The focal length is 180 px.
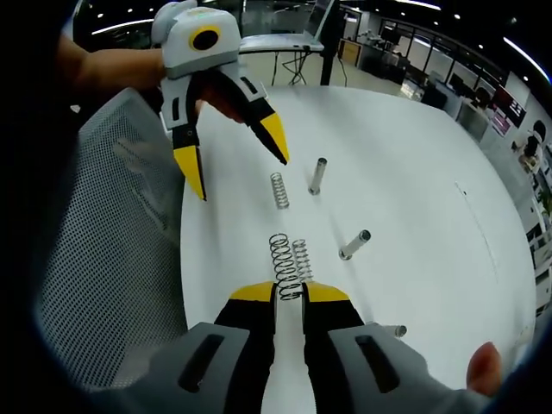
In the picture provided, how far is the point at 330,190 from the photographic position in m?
0.259

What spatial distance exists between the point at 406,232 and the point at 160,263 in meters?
0.347

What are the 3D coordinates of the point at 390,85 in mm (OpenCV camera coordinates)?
(2557, -2849, 3127)

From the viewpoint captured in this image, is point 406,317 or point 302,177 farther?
point 302,177

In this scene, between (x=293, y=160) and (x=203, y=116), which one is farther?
(x=203, y=116)

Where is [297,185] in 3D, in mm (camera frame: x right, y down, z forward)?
(21, -27, 260)

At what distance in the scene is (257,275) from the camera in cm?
18.8

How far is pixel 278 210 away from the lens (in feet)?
0.776

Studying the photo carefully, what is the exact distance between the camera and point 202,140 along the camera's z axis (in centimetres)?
31.7

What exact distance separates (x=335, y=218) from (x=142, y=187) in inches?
10.53

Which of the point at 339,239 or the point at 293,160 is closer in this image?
the point at 339,239

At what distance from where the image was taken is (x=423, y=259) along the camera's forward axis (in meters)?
0.199

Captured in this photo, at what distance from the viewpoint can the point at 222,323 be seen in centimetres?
6.2

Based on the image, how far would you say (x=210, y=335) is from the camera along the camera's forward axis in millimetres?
51

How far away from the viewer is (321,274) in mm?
191

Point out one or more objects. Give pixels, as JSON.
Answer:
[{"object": "mesh chair", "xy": [121, 224]}]

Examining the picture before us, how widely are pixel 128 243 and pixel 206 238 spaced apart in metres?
0.103

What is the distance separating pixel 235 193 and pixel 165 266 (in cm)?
14.4
